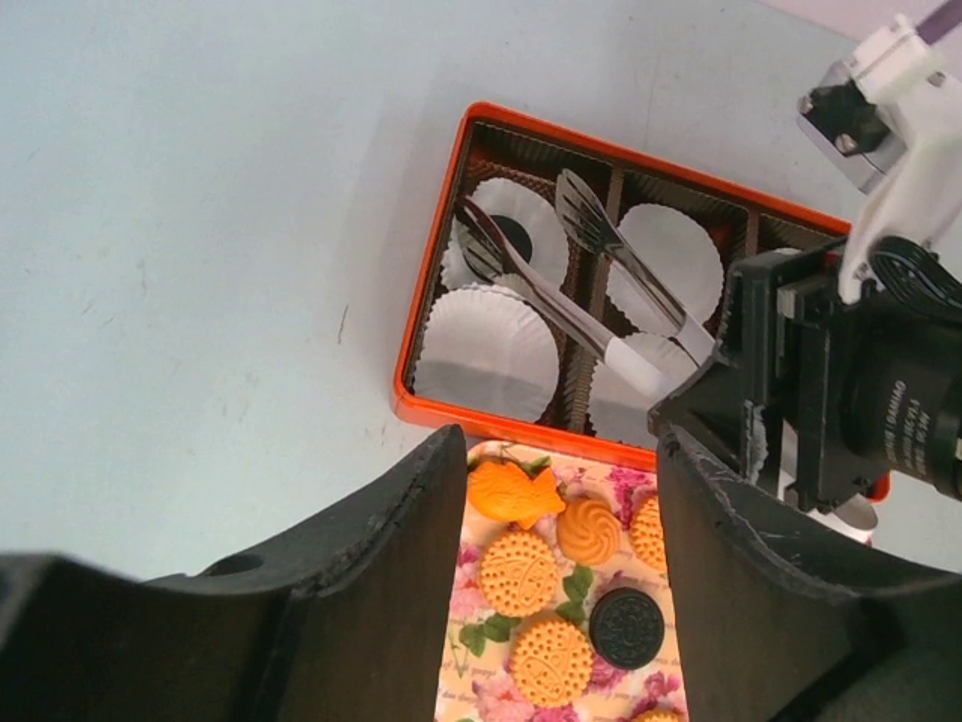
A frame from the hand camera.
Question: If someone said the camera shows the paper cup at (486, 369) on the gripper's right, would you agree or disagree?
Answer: disagree

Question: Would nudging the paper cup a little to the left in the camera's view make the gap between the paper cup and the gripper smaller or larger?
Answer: larger

